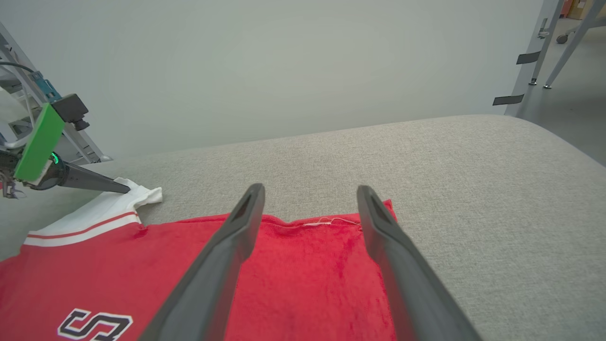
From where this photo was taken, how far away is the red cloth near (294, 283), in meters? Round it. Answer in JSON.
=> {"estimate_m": 0.19}
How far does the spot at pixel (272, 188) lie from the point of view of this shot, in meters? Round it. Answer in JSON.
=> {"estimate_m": 0.28}
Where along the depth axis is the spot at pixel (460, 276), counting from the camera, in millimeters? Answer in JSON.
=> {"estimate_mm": 173}
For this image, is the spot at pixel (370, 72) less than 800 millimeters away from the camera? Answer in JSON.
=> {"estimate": true}
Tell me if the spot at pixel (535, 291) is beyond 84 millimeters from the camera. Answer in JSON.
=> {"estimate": true}
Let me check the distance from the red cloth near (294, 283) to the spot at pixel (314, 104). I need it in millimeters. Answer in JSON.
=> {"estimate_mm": 466}
